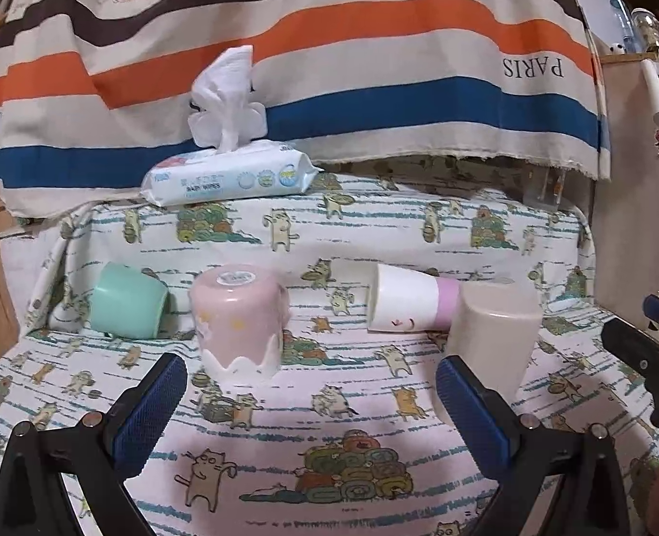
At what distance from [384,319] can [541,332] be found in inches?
9.55

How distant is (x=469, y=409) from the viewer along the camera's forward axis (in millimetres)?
80

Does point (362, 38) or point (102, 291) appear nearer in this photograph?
point (102, 291)

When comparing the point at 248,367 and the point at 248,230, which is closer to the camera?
the point at 248,367

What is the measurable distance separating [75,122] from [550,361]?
67.0 cm

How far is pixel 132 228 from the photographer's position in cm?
32.3

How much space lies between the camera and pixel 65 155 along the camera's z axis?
0.265 meters

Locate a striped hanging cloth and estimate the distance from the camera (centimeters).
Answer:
(310, 55), 33.5 centimeters

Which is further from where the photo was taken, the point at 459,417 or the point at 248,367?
the point at 248,367

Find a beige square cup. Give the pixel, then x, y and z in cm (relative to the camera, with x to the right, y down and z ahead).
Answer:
(491, 338), at (11.0, 4.7, 17.4)

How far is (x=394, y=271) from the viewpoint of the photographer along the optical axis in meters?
0.324

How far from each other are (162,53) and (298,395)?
442mm

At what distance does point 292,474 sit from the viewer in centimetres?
16.2

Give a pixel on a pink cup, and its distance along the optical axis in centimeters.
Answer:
(238, 320), 22.7 centimeters

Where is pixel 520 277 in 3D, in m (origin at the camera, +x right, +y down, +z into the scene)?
(0.332, 0.015, 0.437)

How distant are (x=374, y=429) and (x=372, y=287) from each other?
0.596 ft

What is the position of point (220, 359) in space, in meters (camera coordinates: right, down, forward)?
(-0.094, 0.080, 0.237)

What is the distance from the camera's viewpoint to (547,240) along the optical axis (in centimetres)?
42.4

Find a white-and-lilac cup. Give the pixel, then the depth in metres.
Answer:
[411,304], 0.312 metres

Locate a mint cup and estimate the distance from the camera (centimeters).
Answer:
(127, 302), 28.5 centimeters

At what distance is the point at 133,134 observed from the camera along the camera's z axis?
325 mm

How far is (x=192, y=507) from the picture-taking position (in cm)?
12.3
